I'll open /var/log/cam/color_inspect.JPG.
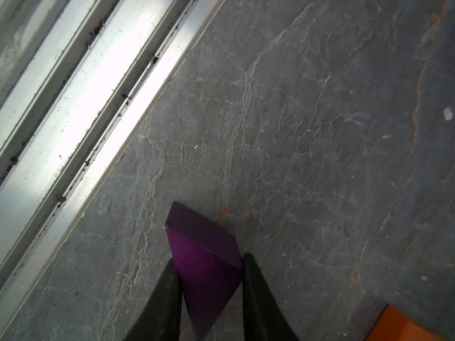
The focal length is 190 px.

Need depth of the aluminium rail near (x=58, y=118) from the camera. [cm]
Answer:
9.1 cm
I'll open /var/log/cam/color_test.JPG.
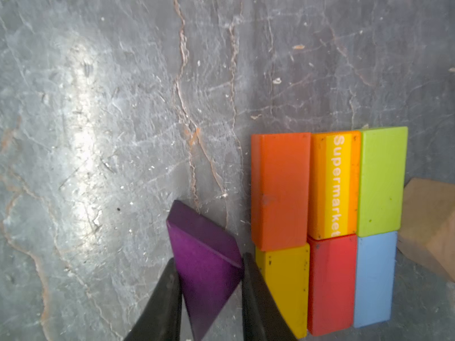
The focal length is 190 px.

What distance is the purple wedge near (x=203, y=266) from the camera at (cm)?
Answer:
8.5 cm
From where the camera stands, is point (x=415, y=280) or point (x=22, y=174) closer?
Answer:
point (x=22, y=174)
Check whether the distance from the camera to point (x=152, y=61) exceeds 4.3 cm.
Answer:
yes
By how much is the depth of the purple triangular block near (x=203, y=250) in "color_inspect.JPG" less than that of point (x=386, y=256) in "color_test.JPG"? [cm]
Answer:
4.9 cm
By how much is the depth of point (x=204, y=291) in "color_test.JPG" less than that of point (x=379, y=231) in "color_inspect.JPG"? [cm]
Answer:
5.0 cm
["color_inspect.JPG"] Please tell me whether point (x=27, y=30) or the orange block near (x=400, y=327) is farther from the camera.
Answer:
the orange block near (x=400, y=327)
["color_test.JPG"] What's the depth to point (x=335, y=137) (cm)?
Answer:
10.9 cm
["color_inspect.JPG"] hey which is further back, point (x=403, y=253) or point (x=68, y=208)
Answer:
point (x=403, y=253)
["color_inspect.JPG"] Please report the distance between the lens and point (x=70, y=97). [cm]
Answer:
9.1 cm
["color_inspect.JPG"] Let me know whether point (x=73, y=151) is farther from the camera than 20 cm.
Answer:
no
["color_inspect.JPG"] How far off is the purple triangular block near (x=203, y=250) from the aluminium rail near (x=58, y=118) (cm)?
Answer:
9.8 cm
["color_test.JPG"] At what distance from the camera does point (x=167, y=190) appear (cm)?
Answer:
10.3 cm
